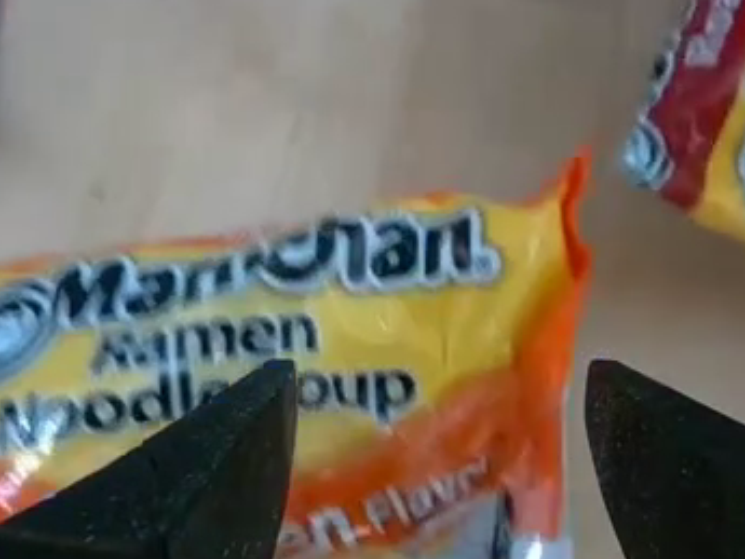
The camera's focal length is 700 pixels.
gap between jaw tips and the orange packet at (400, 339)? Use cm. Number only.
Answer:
0.9
